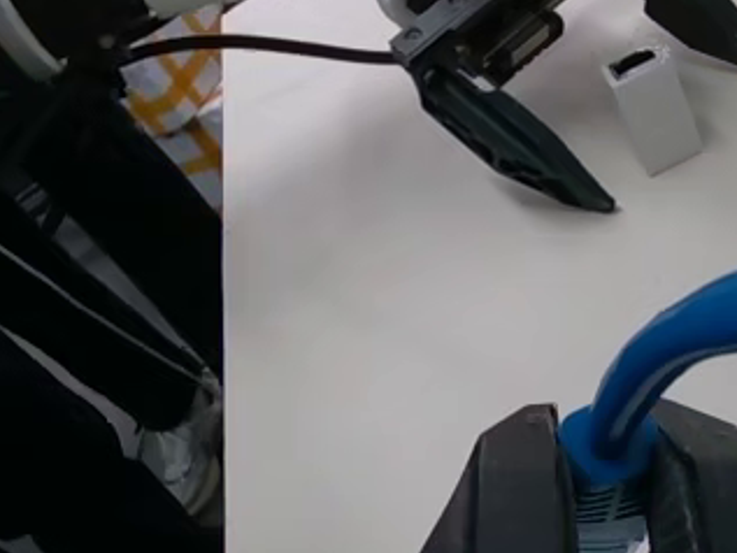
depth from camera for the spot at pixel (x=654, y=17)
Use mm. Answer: From where the picture was taken, the spot at pixel (x=654, y=17) is about 340 millimeters away.
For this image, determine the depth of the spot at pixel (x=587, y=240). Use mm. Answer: Measured from the camera, the spot at pixel (x=587, y=240) is 314 millimeters away.
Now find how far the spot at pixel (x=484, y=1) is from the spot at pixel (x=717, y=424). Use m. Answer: The actual distance between the spot at pixel (x=717, y=424) and the spot at pixel (x=484, y=1) is close to 0.261 meters.
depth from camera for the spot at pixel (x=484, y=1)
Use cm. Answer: The estimated depth of the spot at pixel (x=484, y=1) from the camera is 31.9 centimeters.
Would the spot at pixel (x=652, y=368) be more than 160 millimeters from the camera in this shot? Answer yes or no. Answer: no
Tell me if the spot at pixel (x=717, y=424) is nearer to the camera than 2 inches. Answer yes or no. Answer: no
